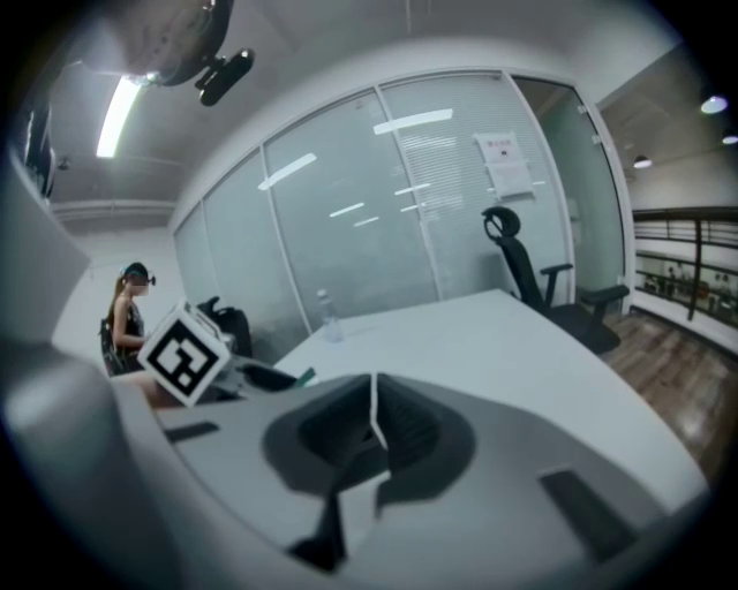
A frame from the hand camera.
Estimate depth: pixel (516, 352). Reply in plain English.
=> Maybe 34 centimeters.
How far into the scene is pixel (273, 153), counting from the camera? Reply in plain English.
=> Roughly 115 centimeters.
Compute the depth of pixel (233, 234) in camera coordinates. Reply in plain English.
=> About 141 centimeters.
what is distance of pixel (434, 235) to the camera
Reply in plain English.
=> It's 106 centimeters away.
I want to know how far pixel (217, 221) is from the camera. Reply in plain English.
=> Maybe 144 centimeters.
